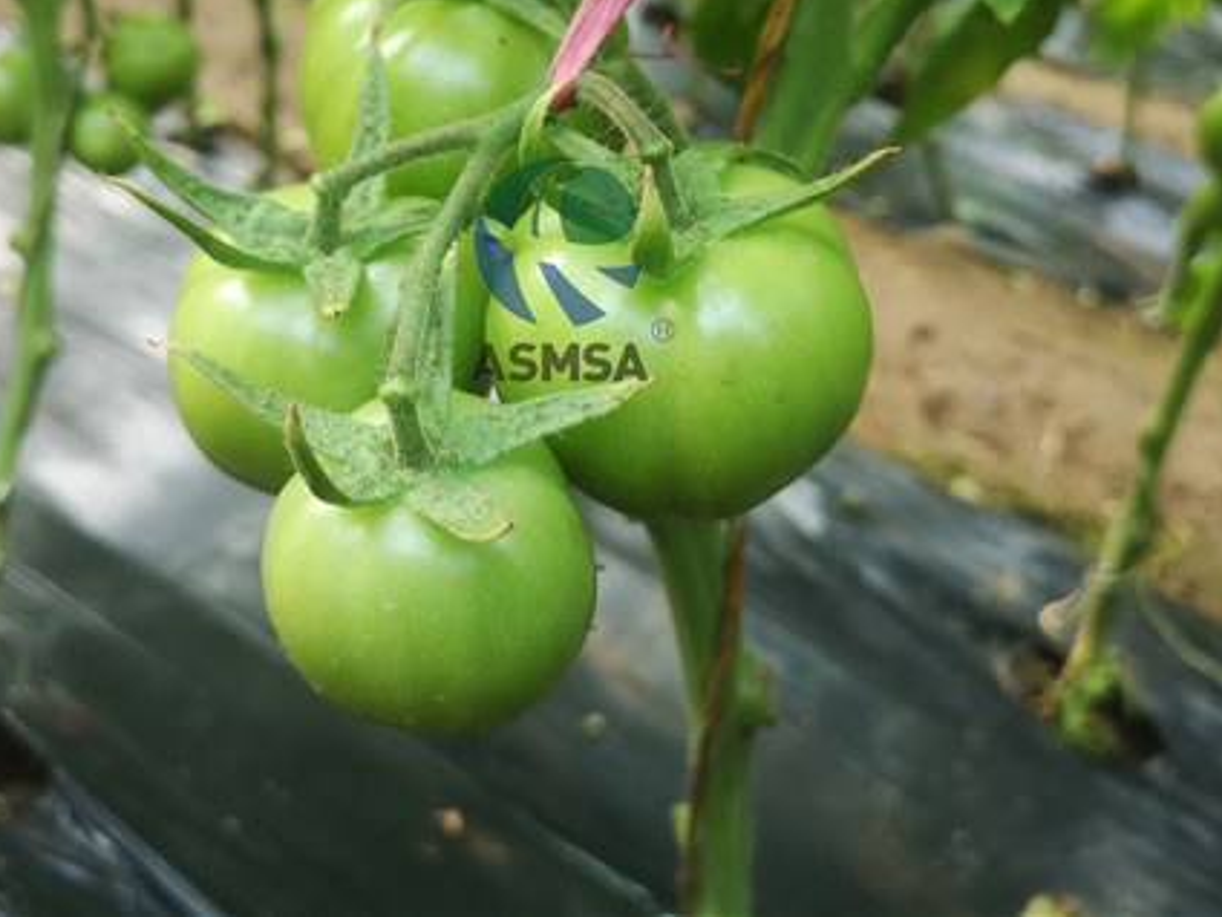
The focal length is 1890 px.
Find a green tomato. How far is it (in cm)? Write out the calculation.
Position in the image: (701, 359)
Endpoints: (482, 370), (868, 344)
Apparent size = sqrt((868 - 482)^2 + (370 - 344)^2) = 387 px
Physical size ≈ 7.0 cm
Depth = focal length * physical size / apparent size = 1890 * 7.0 / 387 = 34.2 cm
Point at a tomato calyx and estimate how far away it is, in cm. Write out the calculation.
Position in the image: (436, 454)
Endpoints: (177, 350), (638, 390)
Apparent size = sqrt((638 - 177)^2 + (390 - 350)^2) = 463 px
Physical size ≈ 7.9 cm
Depth = focal length * physical size / apparent size = 1890 * 7.9 / 463 = 32.2 cm
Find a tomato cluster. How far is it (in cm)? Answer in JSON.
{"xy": [655, 327], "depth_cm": 33.8}
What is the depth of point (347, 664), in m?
0.331
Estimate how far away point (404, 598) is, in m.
0.326
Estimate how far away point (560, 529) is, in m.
0.335
